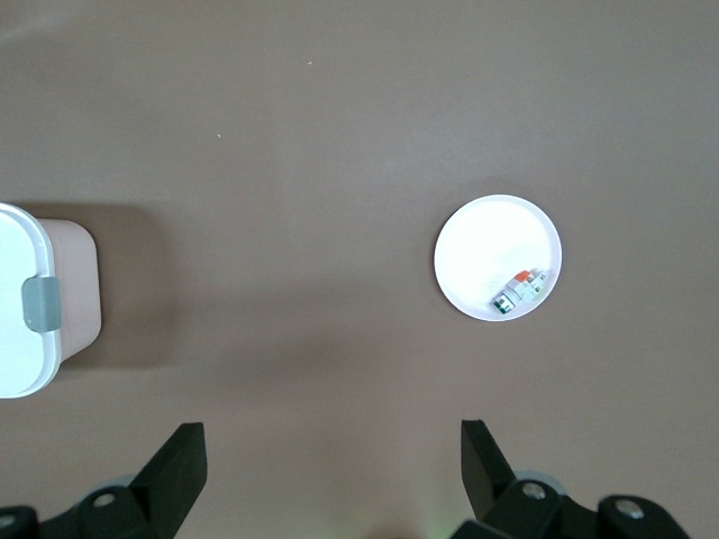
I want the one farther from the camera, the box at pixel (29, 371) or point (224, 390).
point (224, 390)
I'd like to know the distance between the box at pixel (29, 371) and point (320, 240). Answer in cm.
39.7
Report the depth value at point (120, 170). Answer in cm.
63.7
